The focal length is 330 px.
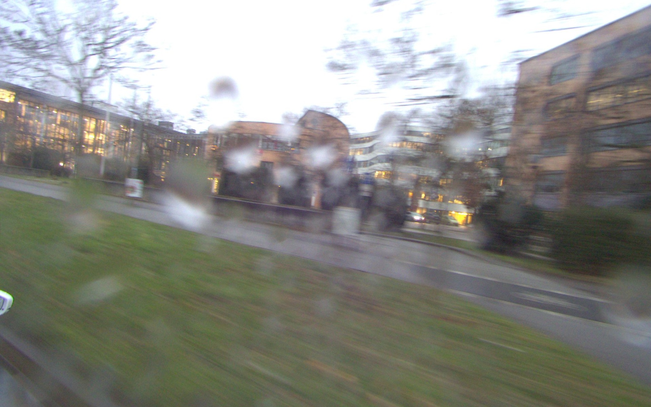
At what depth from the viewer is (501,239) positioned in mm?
13266

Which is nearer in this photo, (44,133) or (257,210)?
(257,210)

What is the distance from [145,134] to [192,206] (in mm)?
14783

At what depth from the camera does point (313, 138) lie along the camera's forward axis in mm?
20761

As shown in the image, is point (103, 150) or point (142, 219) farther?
point (103, 150)

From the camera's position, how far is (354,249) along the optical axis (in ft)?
34.7

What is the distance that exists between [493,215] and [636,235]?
4406mm

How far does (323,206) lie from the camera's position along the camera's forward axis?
854 inches

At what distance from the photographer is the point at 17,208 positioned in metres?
10.6

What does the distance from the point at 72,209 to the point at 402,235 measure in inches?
535

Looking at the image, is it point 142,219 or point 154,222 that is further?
point 142,219

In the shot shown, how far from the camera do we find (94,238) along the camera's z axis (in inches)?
280

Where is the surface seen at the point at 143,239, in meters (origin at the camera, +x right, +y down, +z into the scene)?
(-4.31, 0.61, 7.87)

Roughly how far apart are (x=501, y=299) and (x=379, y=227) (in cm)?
1118

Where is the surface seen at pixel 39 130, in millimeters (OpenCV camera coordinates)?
(-34030, -9407, 39668)

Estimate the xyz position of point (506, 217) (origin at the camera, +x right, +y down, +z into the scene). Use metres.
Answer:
(6.73, 0.17, 12.56)

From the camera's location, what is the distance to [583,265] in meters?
10.8

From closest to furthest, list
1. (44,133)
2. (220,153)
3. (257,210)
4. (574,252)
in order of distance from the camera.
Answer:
(574,252) < (257,210) < (220,153) < (44,133)

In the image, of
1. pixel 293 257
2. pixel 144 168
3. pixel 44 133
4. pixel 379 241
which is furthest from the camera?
pixel 44 133

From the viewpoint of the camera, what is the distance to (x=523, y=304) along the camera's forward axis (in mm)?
6297

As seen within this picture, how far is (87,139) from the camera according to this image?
36.0 ft

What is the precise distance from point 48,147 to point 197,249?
38.9 metres

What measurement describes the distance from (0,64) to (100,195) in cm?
1023
